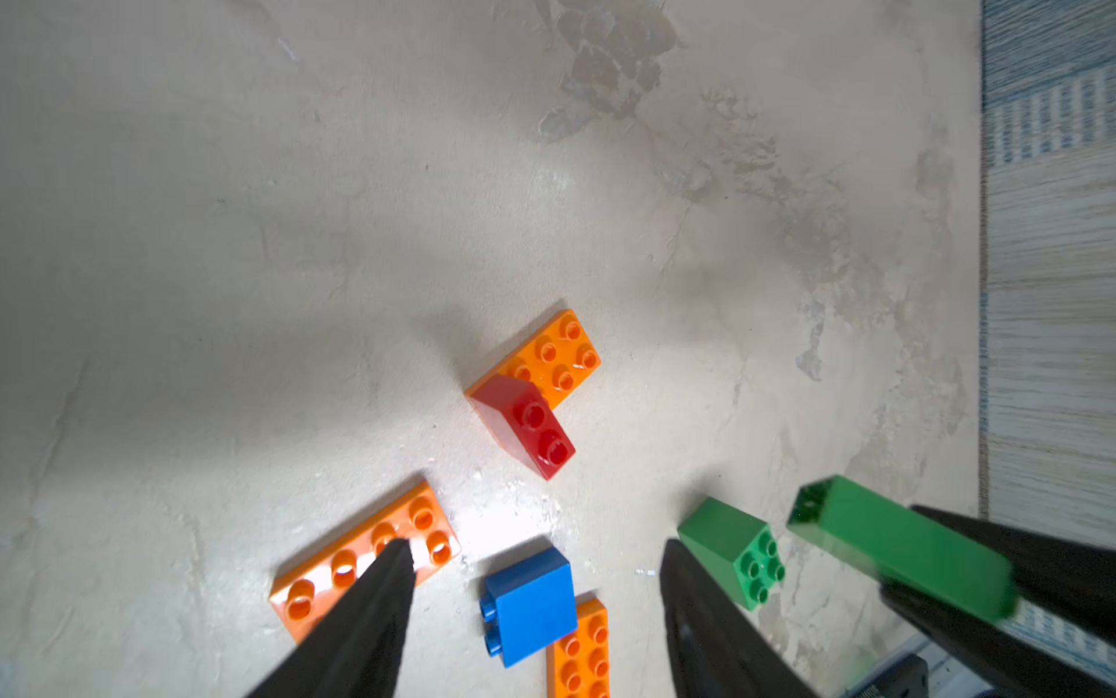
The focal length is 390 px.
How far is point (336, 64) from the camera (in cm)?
15.3
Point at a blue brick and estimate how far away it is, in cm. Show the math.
Pixel: (528, 604)
Opposite edges: (485, 628), (573, 587)
Size in pixels = √((573 - 485)² + (628 - 587)²) = 97 px
Physical size ≈ 4.3 cm
Distance = focal length × physical size / size in pixels = 390 × 4.3 / 97 = 17.3 cm
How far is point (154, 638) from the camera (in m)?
0.13
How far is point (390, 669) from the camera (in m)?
0.08
